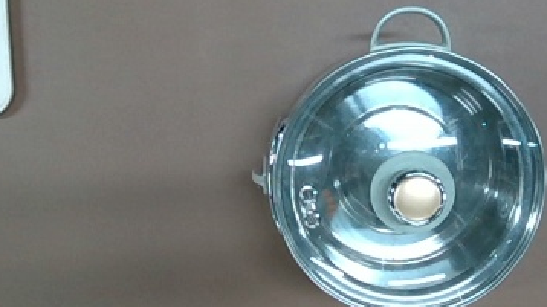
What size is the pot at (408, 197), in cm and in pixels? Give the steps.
Real size ~ 24.3 cm
Opposite edges: (310, 278), (506, 85)
Size in the image = sqrt((506 - 310)**2 + (278 - 85)**2) = 275 px
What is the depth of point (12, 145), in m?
0.638
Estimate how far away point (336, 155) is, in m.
0.609
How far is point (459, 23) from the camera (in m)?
0.633
